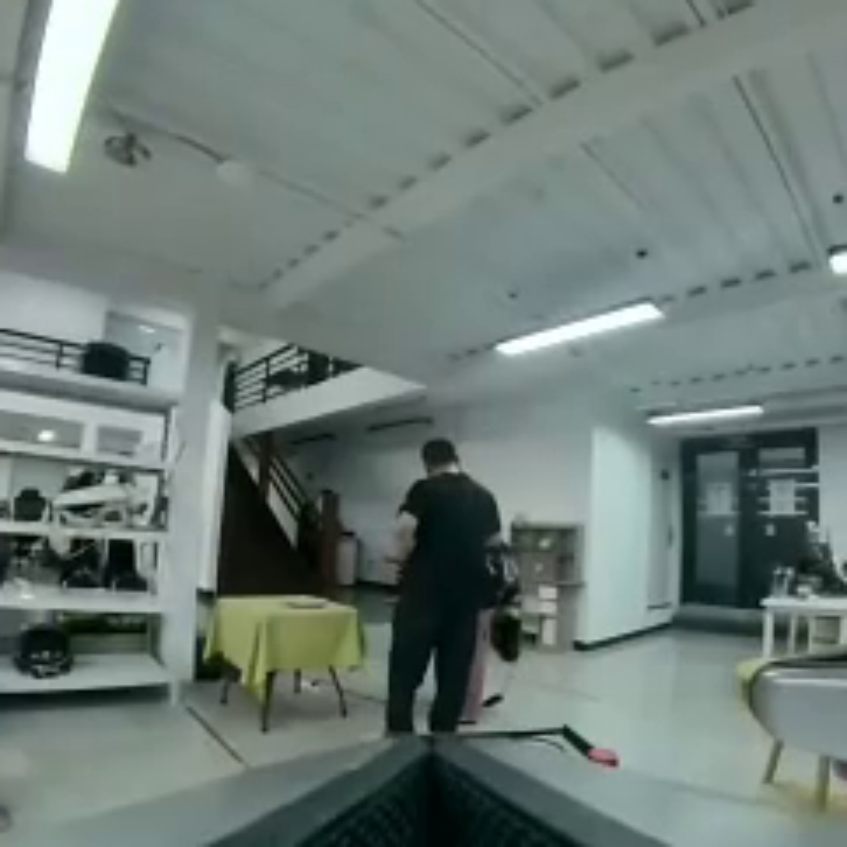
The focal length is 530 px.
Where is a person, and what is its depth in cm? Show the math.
Pixel: (453, 593)
Edge pixels: (401, 585), (496, 592)
Apparent size = sqrt((496 - 401)^2 + (592 - 585)^2) = 95 px
True size: about 49.1 cm
Depth = focal length * true size / apparent size = 530 * 49.1 / 95 = 273.9 cm
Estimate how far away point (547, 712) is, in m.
3.314
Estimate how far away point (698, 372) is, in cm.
506.2
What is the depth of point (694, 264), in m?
3.091
